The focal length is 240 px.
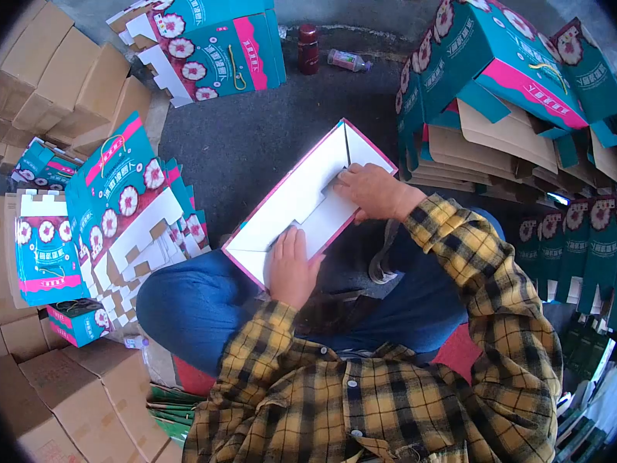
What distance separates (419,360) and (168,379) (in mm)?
1072

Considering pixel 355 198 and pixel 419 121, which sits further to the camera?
pixel 419 121

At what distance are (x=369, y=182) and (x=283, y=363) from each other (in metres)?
0.34

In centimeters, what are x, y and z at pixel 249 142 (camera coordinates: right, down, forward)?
(-21.2, -31.5, 78.2)

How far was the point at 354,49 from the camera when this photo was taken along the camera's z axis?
731 millimetres

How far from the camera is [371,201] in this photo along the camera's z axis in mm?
333

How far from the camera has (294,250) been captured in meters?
0.41

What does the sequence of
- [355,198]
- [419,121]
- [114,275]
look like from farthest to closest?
[114,275], [419,121], [355,198]

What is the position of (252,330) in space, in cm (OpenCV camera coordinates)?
(-8.9, 15.6, 34.8)

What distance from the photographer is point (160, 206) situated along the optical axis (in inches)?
22.76

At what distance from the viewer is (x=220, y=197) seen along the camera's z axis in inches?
30.55

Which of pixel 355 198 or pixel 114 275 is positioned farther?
pixel 114 275

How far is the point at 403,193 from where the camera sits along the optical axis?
300 mm

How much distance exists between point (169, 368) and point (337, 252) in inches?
36.05

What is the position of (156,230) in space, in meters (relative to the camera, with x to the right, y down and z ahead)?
(-0.444, -0.002, 0.592)

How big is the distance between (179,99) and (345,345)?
103.2 cm

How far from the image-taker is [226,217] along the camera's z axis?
77.7cm

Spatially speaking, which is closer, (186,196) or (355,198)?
(355,198)

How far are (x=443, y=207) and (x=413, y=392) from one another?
231 millimetres

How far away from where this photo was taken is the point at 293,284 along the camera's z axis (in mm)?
379

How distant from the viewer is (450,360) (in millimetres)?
681

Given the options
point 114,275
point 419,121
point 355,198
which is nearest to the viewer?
point 355,198

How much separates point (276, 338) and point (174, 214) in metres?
0.47
